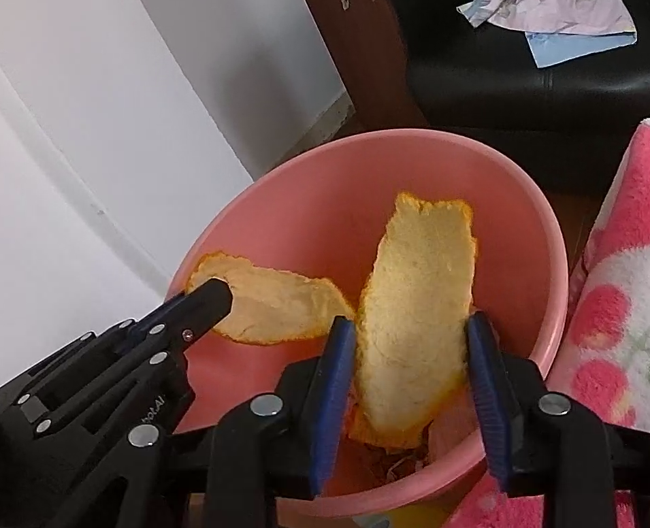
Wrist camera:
larger camera distance the spot at (248, 128) or the spot at (201, 267): the spot at (248, 128)
larger camera distance the spot at (390, 424) or the spot at (327, 115): the spot at (327, 115)
larger camera distance the spot at (310, 410) or the spot at (293, 13): the spot at (293, 13)
the spot at (141, 84) range from camera: 666 mm
